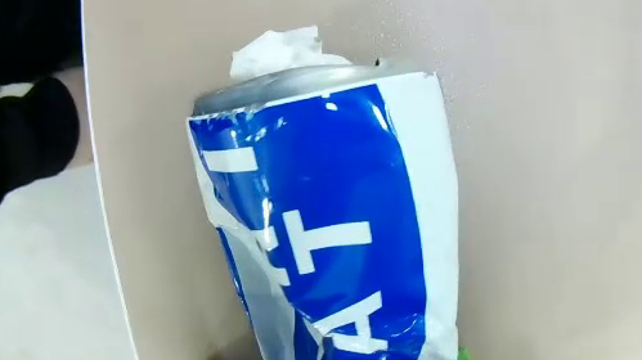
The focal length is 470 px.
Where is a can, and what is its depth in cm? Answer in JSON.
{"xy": [326, 171], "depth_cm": 8.4}
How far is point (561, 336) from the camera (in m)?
0.140
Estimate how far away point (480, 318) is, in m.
0.139
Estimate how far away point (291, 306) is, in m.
0.099
